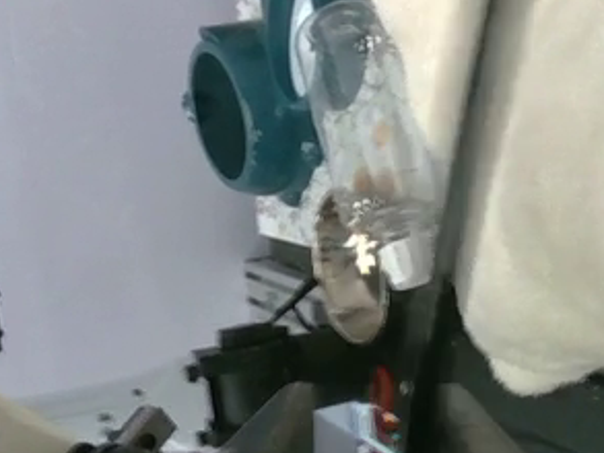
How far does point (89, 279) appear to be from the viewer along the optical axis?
860mm

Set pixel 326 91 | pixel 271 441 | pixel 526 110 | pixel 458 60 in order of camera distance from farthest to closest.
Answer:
pixel 326 91 → pixel 458 60 → pixel 526 110 → pixel 271 441

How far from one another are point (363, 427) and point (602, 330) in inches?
17.46

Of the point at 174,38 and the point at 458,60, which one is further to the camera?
the point at 174,38

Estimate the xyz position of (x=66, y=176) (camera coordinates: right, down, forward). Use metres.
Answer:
(-0.235, -0.049, 0.844)

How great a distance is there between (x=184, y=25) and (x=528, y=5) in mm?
626

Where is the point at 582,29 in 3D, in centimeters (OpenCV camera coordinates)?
(9.1, -6.4, 26.1)

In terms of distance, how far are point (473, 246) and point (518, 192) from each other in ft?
0.15

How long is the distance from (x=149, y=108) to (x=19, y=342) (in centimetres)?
27.5

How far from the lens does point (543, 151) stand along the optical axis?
0.26m

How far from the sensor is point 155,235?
0.88 meters

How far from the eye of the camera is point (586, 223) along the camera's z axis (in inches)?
9.59

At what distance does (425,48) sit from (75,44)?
1.892ft

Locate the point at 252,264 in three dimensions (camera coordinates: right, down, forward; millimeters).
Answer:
(-54, 44, 917)

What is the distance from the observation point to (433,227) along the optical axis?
530mm

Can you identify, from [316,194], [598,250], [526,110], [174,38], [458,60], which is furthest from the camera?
[174,38]

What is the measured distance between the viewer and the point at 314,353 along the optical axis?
60.5 cm

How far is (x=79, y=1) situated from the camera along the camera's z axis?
0.84 meters

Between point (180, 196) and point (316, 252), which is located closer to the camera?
point (316, 252)

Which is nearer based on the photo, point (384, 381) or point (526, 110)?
point (526, 110)

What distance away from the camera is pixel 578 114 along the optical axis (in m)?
0.25

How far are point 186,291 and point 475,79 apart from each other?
2.044 ft

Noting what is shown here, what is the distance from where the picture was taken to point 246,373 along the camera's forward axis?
56.4 cm
